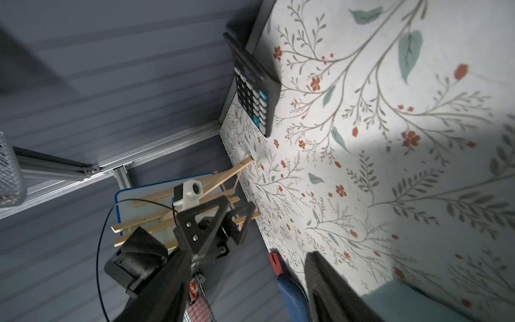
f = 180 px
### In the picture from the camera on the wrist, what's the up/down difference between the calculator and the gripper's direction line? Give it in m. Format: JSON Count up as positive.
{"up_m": 0.051}

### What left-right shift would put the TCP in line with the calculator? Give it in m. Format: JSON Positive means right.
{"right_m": 0.011}

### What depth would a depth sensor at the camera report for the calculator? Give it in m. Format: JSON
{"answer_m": 0.279}

